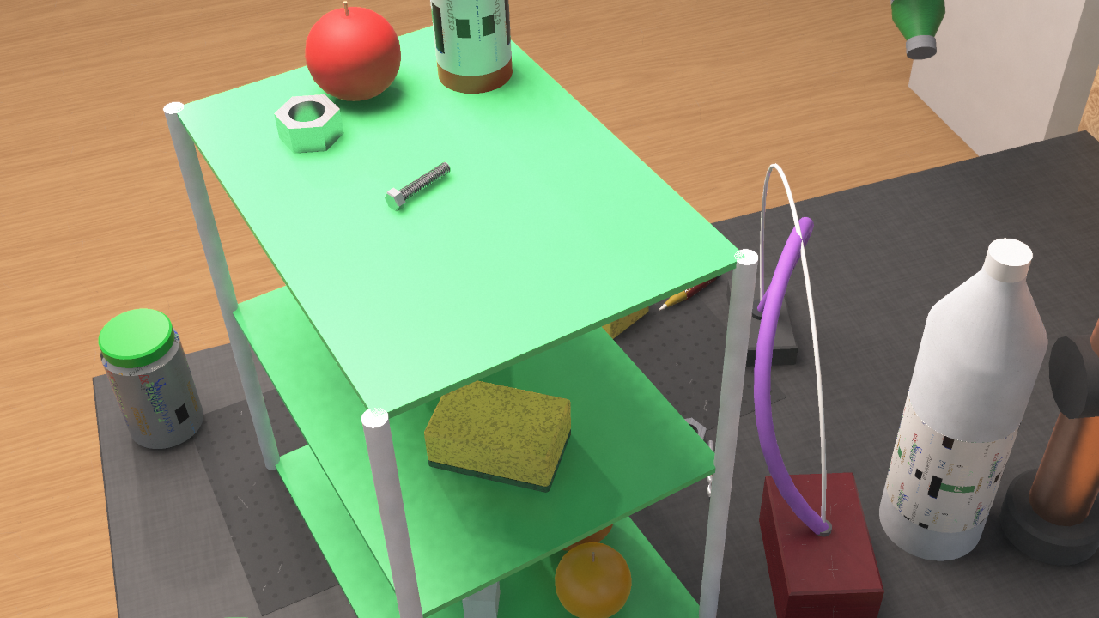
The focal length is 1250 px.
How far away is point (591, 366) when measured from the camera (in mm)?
966

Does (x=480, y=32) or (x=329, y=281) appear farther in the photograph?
(x=480, y=32)

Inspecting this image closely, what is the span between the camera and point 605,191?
80.7cm

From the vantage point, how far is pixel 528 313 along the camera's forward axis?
0.73 m

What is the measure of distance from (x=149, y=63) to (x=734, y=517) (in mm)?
2432

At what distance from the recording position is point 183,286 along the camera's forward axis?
2489 millimetres

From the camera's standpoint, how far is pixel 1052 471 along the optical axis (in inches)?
40.16

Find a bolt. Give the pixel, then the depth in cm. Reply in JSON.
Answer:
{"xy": [415, 186], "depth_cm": 80.2}

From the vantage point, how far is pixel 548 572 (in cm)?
106.2

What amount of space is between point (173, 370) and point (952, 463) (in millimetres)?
675

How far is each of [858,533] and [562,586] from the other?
0.797ft

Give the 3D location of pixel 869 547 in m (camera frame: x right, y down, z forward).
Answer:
(0.256, 0.191, 1.001)

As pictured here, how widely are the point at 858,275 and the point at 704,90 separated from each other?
5.510 ft

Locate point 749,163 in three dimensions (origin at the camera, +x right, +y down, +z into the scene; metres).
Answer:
(0.437, -0.319, 2.732)

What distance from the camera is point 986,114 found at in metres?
2.66

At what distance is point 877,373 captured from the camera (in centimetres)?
122.7

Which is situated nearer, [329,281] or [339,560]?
[329,281]

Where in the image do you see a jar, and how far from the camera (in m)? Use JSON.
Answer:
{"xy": [150, 378], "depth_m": 1.111}
